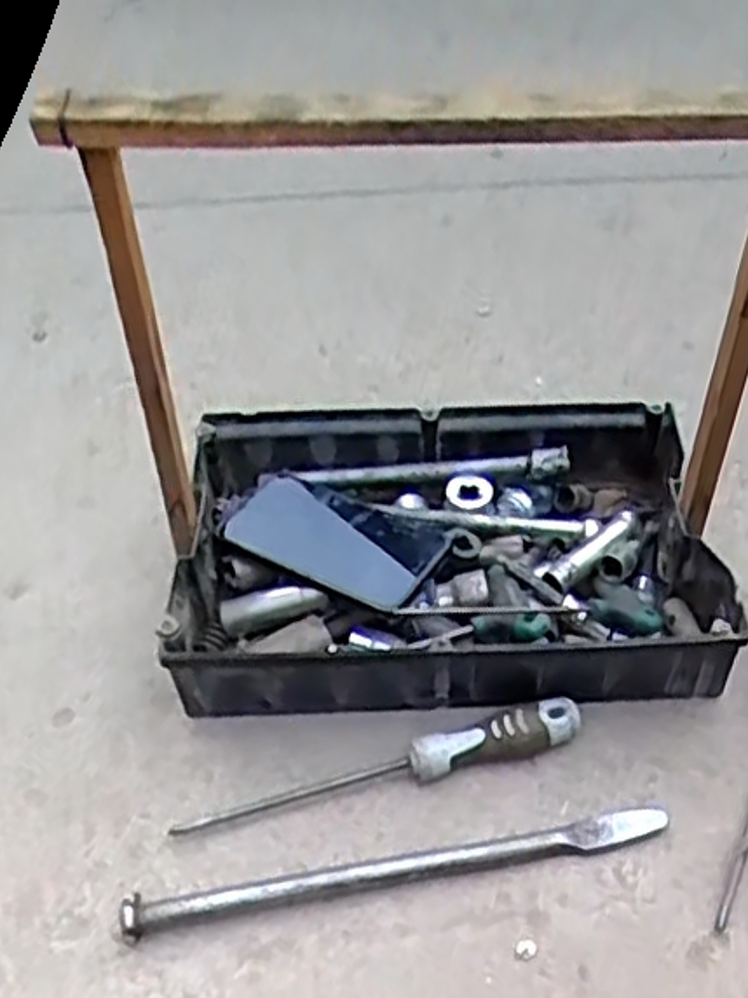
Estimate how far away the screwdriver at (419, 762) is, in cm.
63.7
